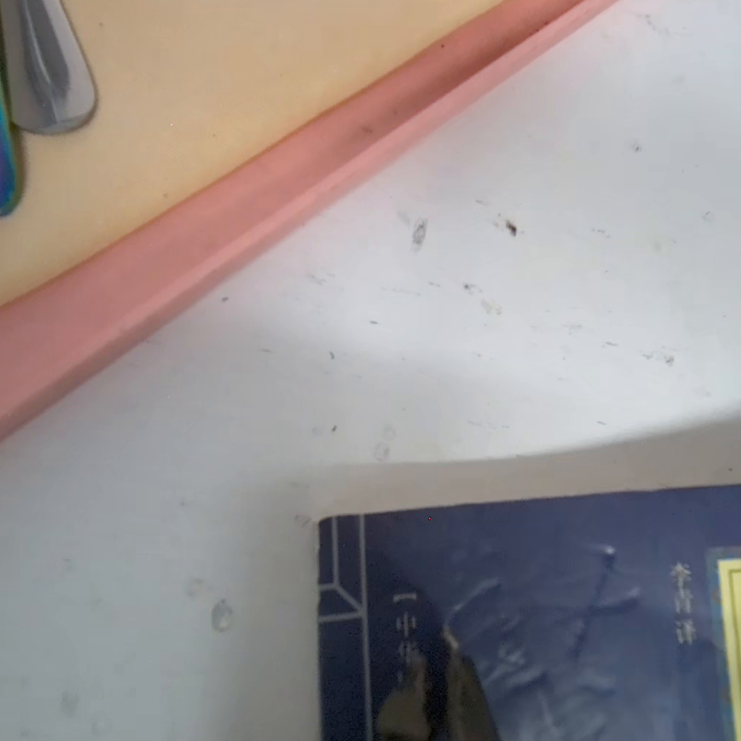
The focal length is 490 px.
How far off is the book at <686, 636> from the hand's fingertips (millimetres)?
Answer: The book at <686, 636> lies roughly 48 millimetres from the fingertips.
